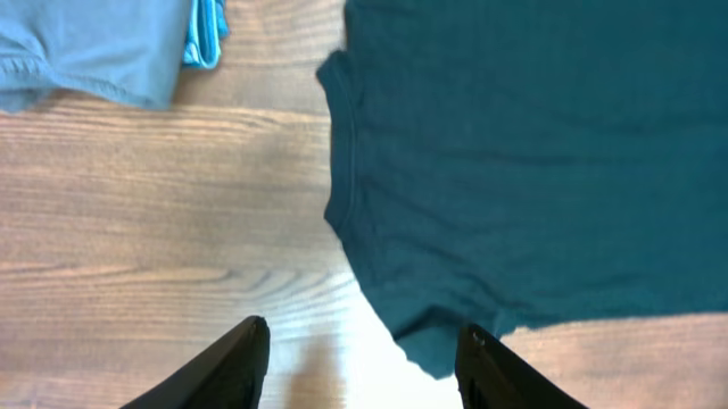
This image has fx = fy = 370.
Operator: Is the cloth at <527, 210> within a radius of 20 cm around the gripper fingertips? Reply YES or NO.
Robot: NO
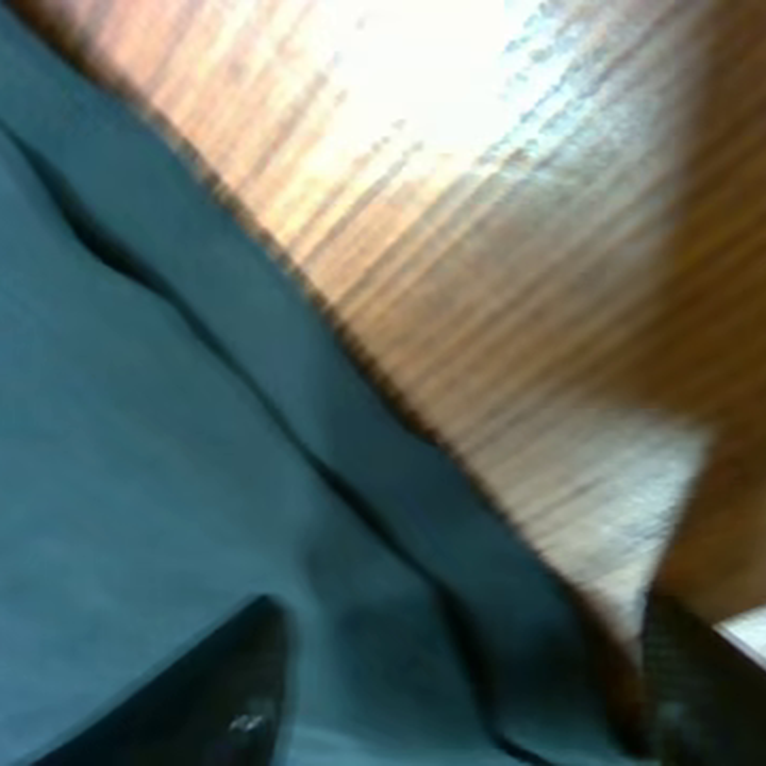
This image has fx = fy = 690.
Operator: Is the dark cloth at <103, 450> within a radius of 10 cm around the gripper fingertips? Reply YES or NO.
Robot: YES
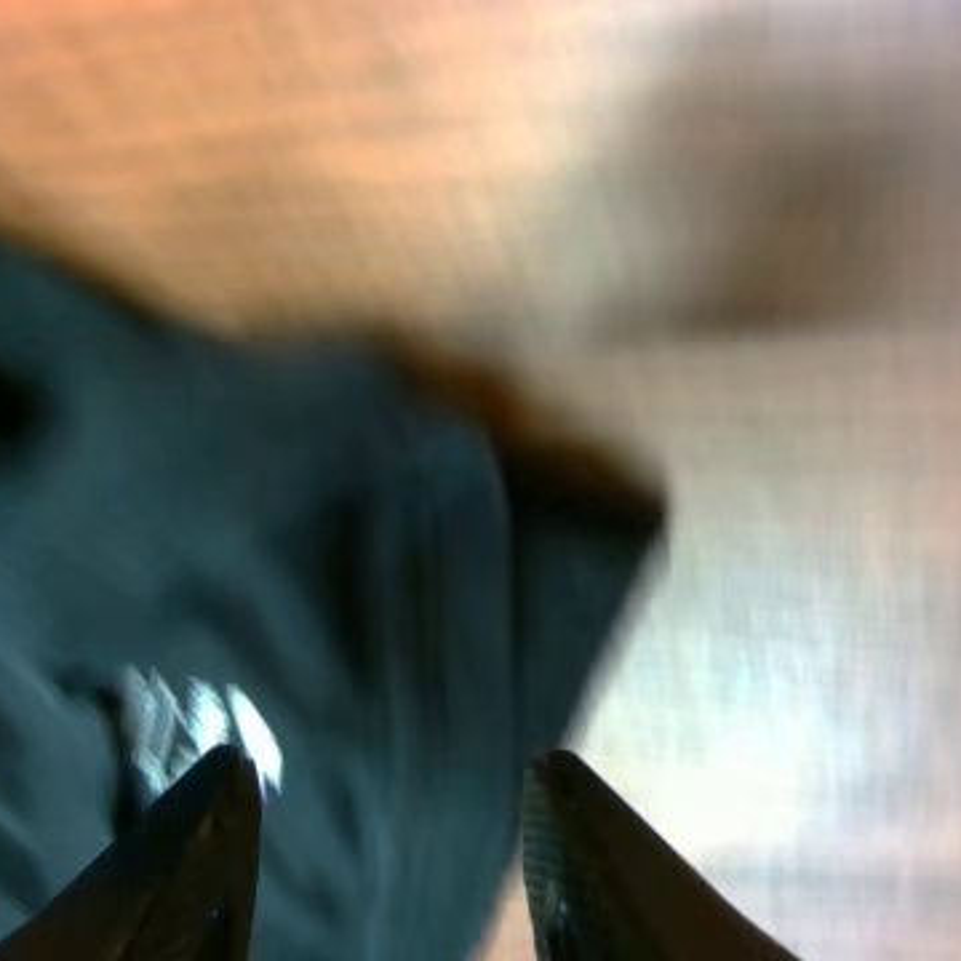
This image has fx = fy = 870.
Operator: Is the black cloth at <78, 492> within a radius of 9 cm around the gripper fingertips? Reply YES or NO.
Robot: NO
